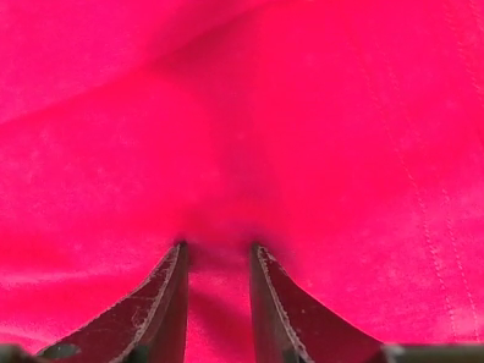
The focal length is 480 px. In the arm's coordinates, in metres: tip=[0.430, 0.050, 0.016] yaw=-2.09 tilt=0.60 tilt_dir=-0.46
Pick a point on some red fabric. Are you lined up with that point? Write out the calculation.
Red fabric: pixel (84, 82)
Going straight down, the gripper lands at: (218, 256)
Error right in the picture: about -0.037 m
Error up in the picture: about 0.053 m
Picture right, in the arm's axes = (cos(yaw), sin(yaw)) = (cos(-2.09), sin(-2.09)) = (-0.496, -0.868)
Picture up, in the arm's axes = (-sin(yaw), cos(yaw)) = (0.868, -0.496)
Move = error right * picture right + error up * picture up = -0.037 * (-0.496, -0.868) + 0.053 * (0.868, -0.496) = (0.064, 0.006) m
Goal = tip + move = (0.430, 0.050) + (0.064, 0.006) = (0.494, 0.056) m
Distance to move = sqrt(0.064^2 + 0.006^2) = 0.064 m
Lined up (within 0.02 m)? 0.064 >= 0.02, so no
